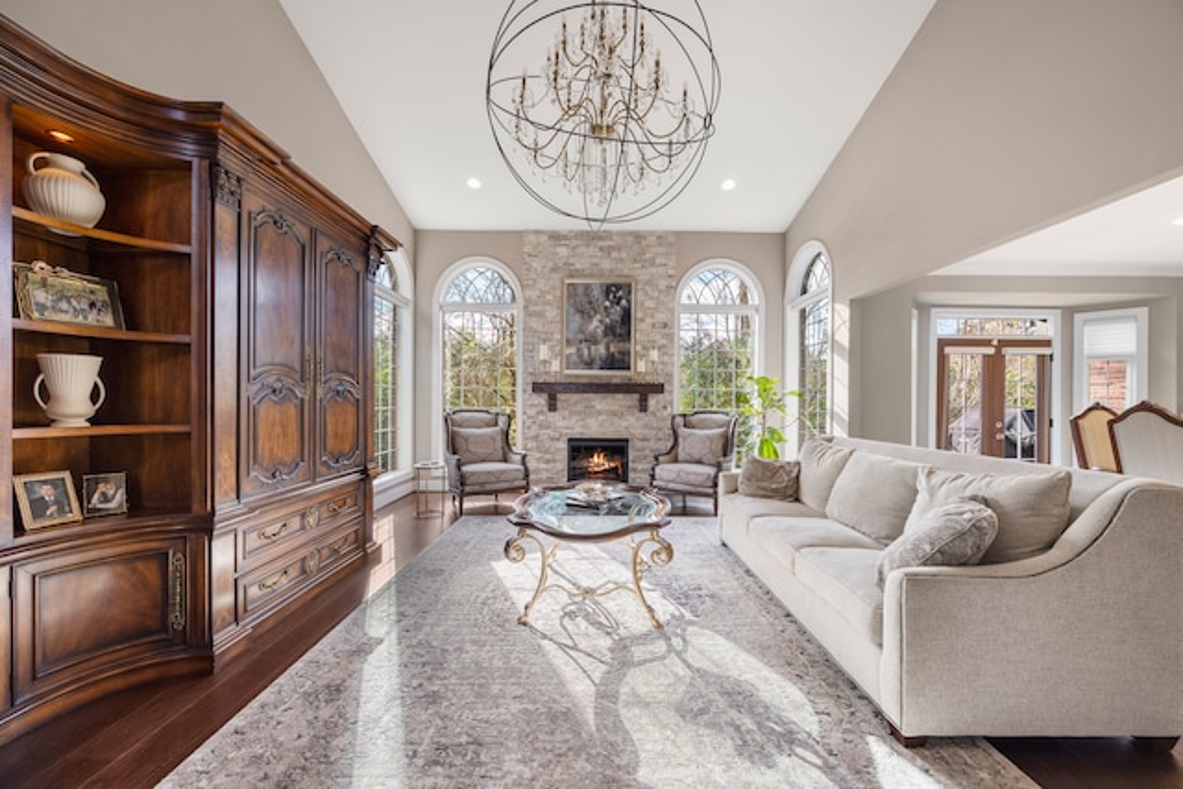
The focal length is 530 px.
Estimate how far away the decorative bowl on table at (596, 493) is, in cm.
365.3
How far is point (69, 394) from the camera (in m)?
2.117
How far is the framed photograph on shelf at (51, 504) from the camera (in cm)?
208.8
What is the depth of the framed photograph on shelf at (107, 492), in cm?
230.3
